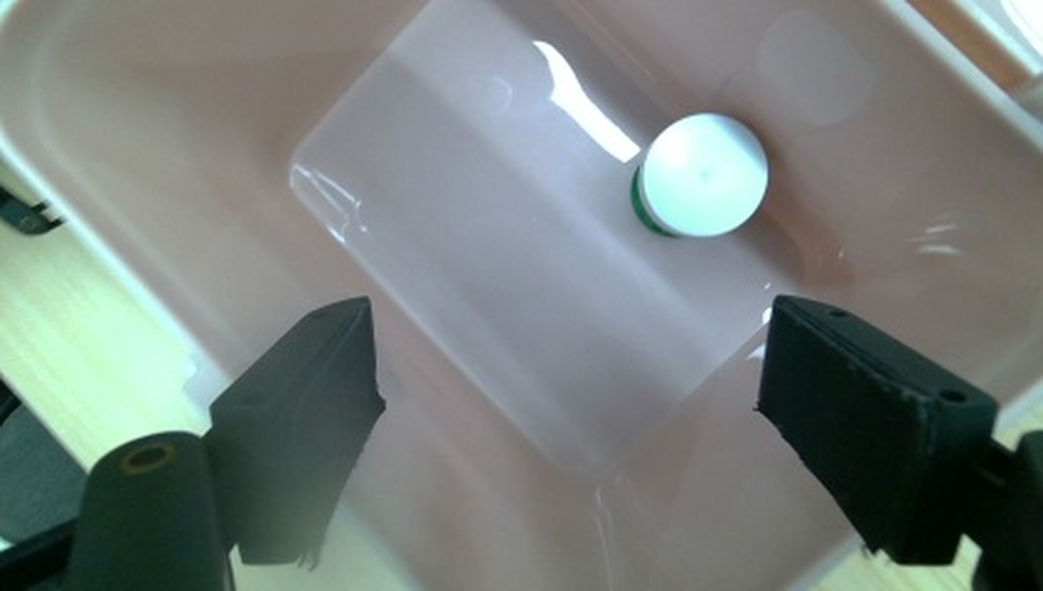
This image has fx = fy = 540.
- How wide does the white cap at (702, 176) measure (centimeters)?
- 4.2 cm
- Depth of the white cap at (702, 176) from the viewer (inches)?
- 6.9 in
